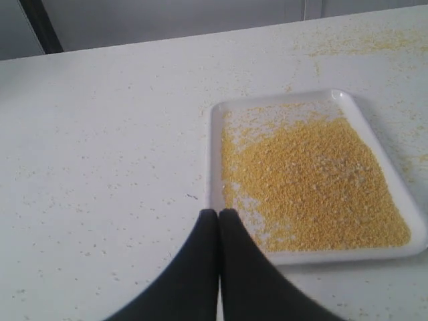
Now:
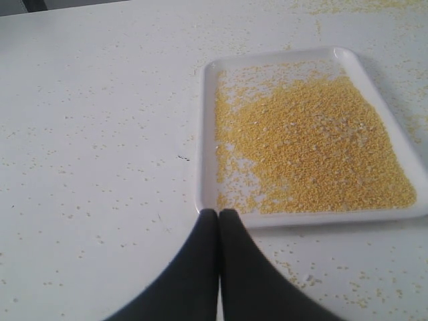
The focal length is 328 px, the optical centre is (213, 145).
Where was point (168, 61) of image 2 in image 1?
[177, 101]
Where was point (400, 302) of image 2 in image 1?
out of view
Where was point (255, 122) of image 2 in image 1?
[258, 162]
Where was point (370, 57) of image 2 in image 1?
[365, 98]
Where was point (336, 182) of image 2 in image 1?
[335, 221]
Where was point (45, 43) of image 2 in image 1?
[62, 85]
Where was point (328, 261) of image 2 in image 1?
[329, 299]
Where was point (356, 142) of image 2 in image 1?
[353, 182]
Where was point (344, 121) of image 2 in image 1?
[342, 161]
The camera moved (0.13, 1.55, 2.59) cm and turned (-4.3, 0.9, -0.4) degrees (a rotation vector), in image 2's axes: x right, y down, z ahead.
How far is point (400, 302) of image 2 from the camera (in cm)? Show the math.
In image 1: out of view, so can't triangulate
Depth by eye ≈ 21.6 cm
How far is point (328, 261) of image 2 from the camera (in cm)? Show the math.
In image 1: (329, 299)
Lens distortion: small
Without the rotation = (329, 299) rotated by (4.3, -0.9, 0.4) degrees = (319, 270)
Parallax in x = 319 - 328 = -9 px, too small to triangulate
Depth by eye ≈ 24.0 cm
